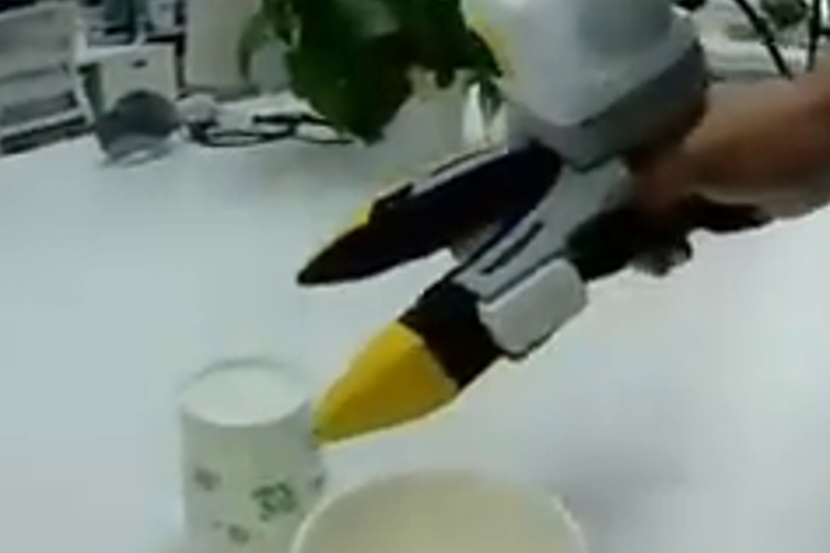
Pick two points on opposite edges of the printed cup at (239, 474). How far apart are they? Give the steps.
Real size: about 5.7 cm
Edges: (183, 474), (327, 474)
Size in pixels = 327 - 183 = 144 px
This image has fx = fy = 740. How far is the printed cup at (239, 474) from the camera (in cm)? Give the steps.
Depth = focal length * real size / size in pixels = 740 * 5.7 / 144 = 29.3 cm
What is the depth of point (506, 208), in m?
0.302
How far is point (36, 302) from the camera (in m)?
0.574
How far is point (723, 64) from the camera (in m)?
3.069
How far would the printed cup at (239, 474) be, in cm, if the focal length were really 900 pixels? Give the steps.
Depth = focal length * real size / size in pixels = 900 * 5.7 / 144 = 35.6 cm
